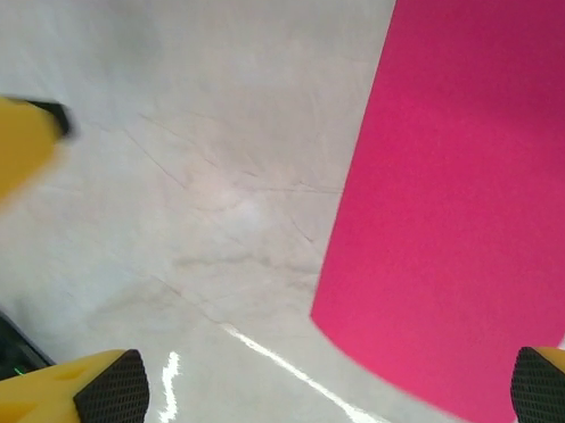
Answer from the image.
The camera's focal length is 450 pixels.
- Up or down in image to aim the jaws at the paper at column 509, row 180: up
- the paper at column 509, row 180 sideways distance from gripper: 6.1 cm to the right
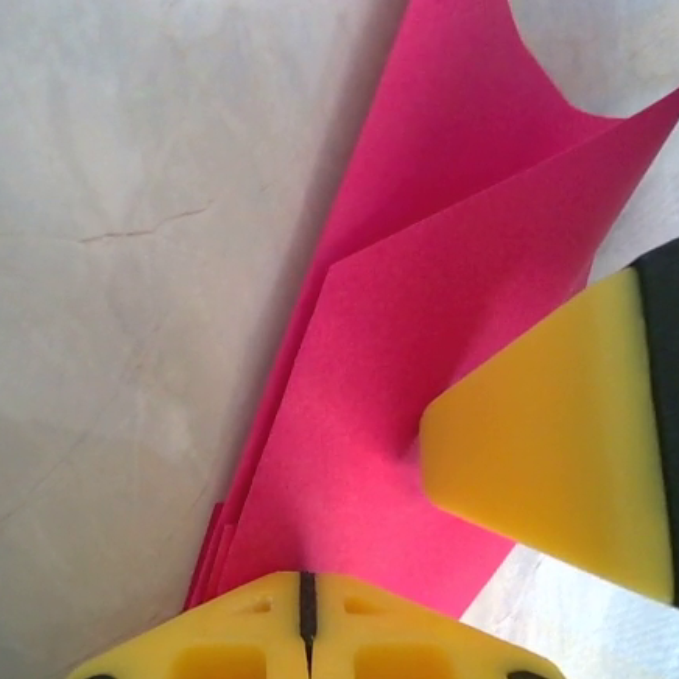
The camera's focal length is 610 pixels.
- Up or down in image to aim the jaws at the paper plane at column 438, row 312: up
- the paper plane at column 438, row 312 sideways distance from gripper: 2.3 cm to the right
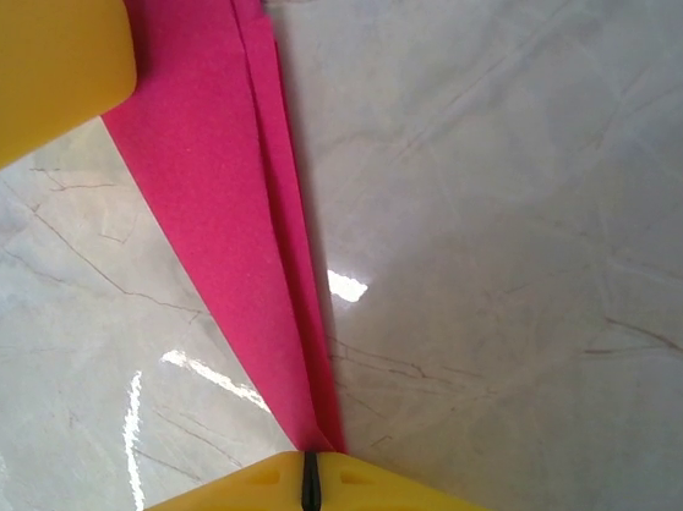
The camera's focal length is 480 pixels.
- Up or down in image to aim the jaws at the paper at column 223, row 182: up
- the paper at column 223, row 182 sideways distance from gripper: 1.5 cm to the left
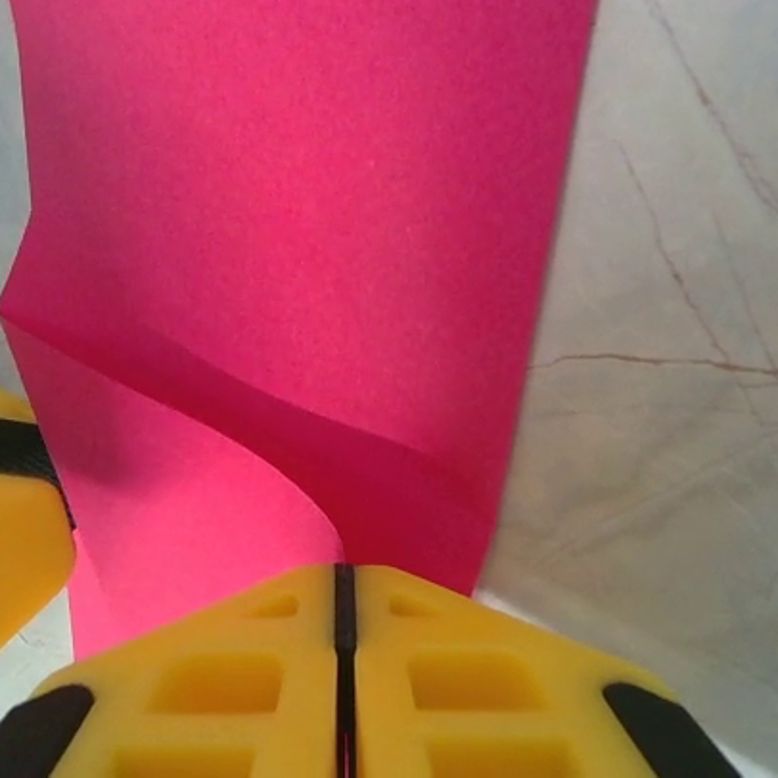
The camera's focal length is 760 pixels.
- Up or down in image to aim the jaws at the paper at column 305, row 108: up
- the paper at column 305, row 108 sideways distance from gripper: 0.5 cm to the left
